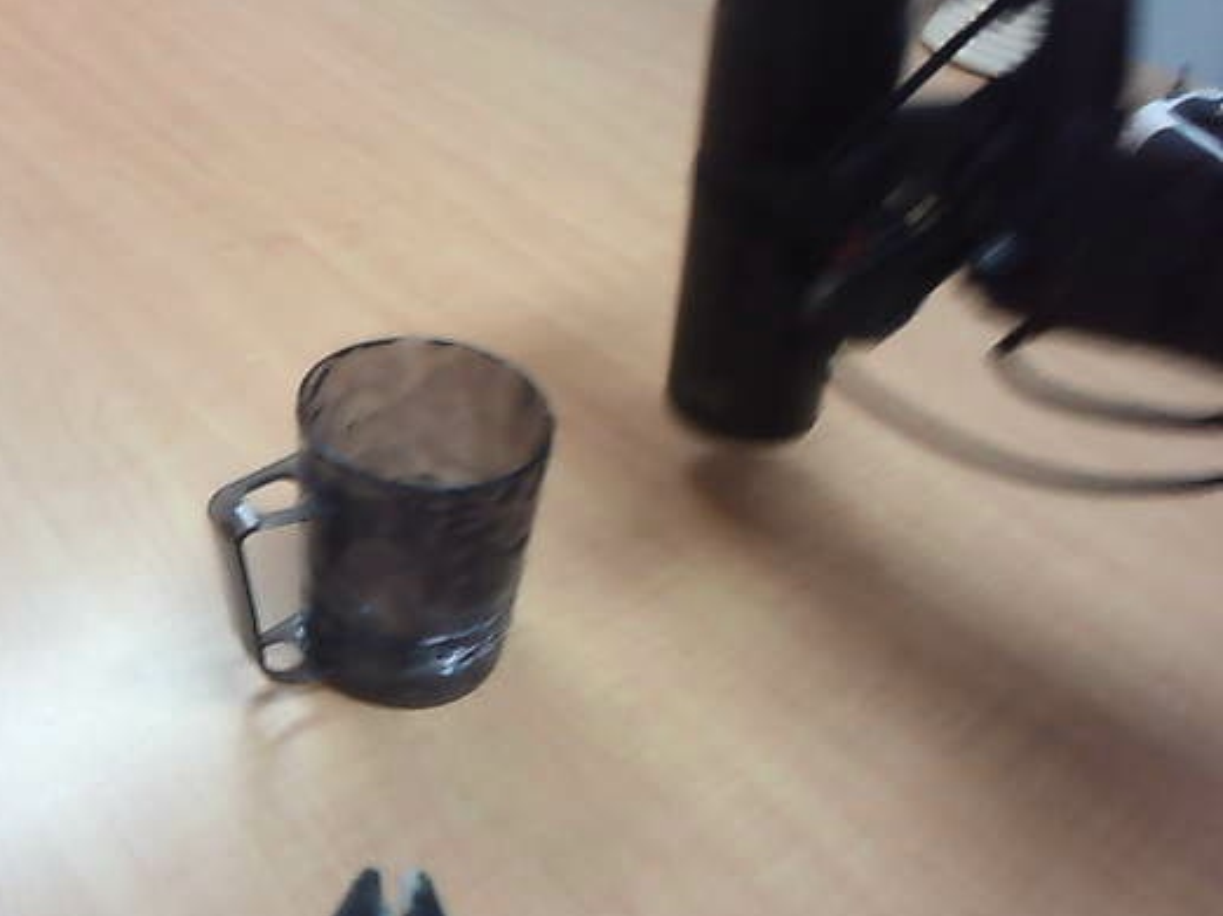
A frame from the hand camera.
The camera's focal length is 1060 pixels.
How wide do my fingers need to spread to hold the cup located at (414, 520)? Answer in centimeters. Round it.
Roughly 9 cm.
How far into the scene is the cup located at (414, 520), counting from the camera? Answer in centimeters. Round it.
Roughly 29 cm.
